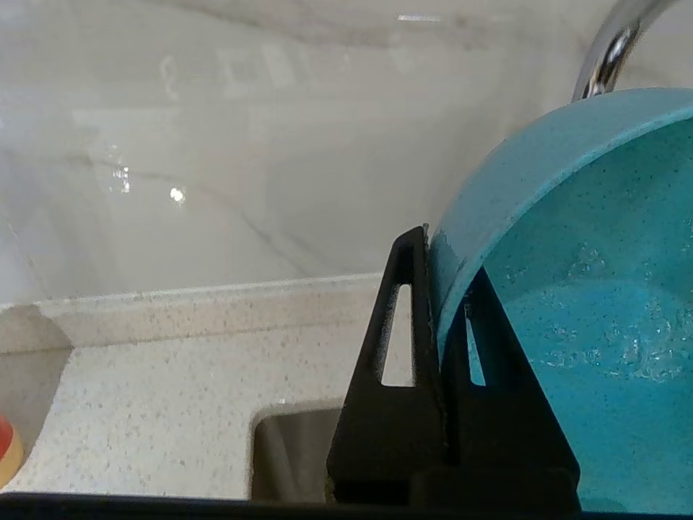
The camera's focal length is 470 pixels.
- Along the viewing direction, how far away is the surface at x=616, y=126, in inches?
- Estimated at 3.2 in.
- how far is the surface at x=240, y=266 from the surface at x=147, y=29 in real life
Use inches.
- I'd say 8.0 in.
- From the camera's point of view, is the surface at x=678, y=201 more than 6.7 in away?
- no
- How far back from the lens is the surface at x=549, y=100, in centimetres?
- I'd say 39.3 cm.
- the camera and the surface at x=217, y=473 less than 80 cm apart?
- yes
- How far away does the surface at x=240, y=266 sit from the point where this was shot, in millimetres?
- About 445 mm from the camera.
